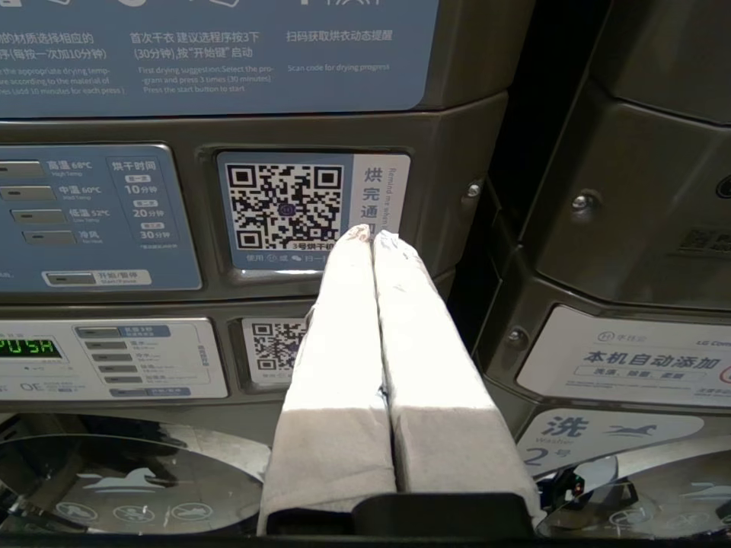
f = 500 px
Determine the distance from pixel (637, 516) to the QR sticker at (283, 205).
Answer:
679 millimetres.
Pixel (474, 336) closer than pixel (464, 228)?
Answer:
No.
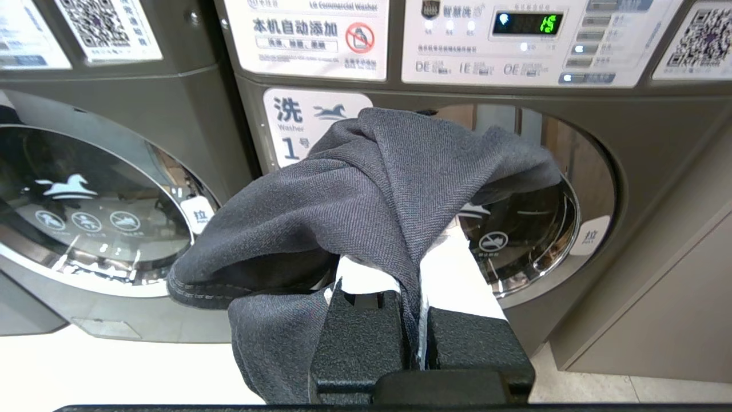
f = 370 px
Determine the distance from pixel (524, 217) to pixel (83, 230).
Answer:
850 millimetres.
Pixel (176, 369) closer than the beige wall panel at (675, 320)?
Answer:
No.
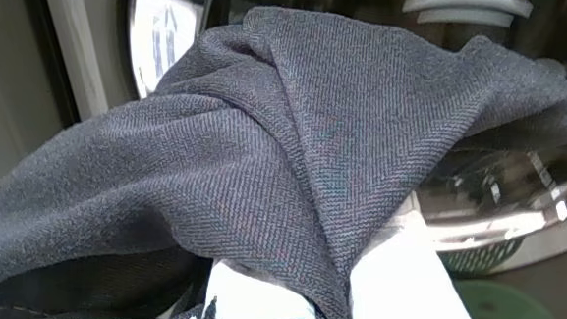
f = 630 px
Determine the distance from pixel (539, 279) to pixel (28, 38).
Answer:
618 millimetres.
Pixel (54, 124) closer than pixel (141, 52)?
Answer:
No.
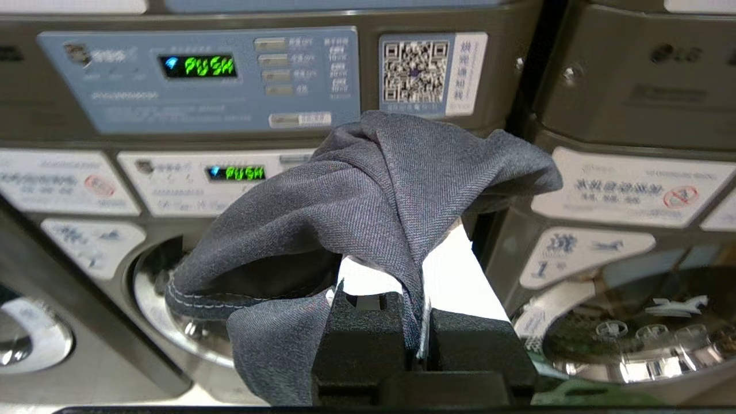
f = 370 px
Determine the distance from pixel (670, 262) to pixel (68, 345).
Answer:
1164 millimetres.
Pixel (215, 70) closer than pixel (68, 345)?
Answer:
Yes.
